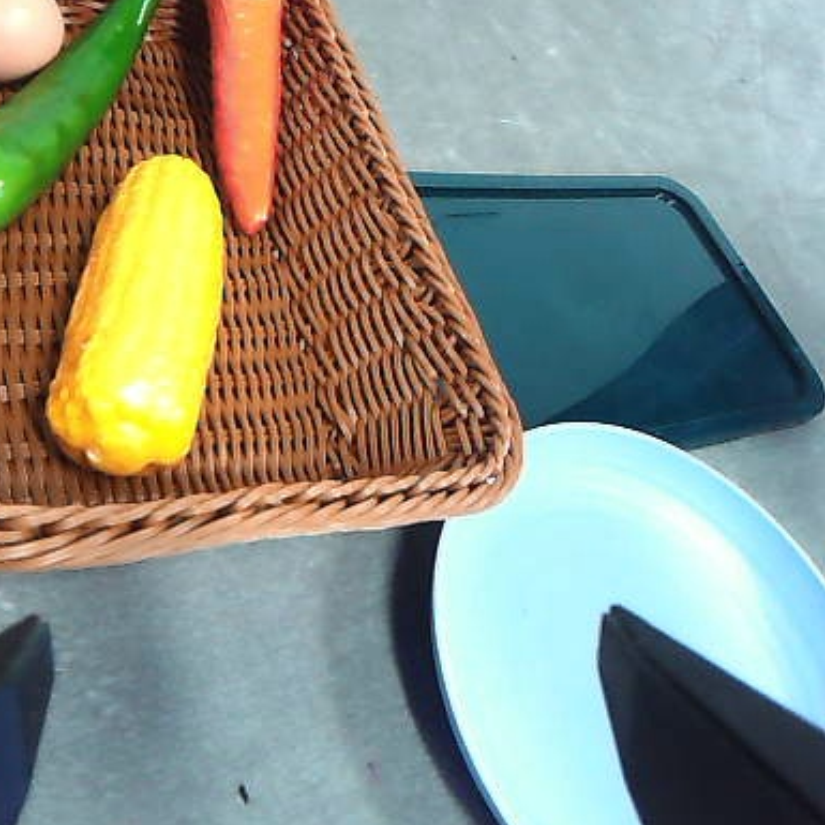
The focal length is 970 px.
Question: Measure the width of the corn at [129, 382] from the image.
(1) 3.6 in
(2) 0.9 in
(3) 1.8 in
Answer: (3) 1.8 in

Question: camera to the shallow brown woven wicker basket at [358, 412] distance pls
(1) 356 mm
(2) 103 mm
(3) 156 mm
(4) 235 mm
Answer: (1) 356 mm

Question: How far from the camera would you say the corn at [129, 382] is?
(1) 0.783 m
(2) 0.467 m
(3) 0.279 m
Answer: (3) 0.279 m

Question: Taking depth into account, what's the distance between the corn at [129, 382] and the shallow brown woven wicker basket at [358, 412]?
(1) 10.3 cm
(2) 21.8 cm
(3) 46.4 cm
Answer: (1) 10.3 cm

